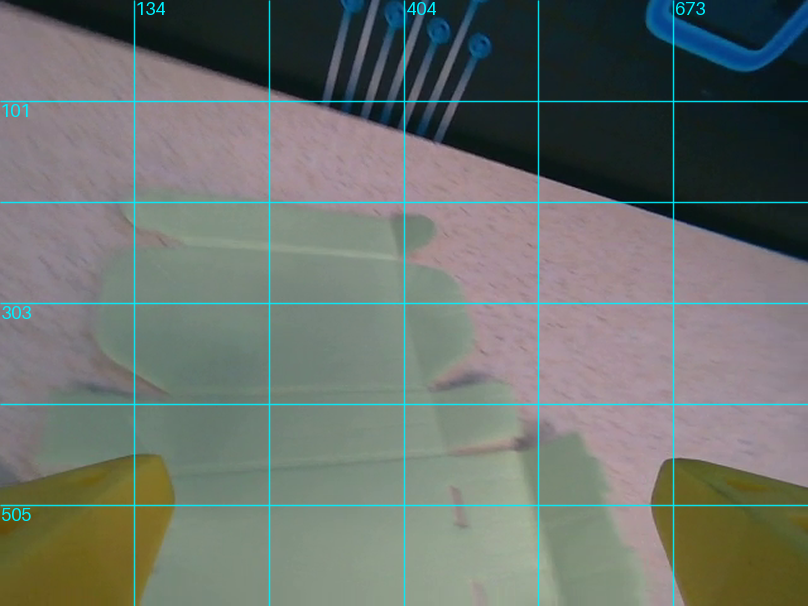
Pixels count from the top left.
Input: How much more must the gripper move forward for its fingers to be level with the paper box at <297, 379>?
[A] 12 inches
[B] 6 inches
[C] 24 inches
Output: [B] 6 inches
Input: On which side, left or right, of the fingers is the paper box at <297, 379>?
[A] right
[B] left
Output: [B] left
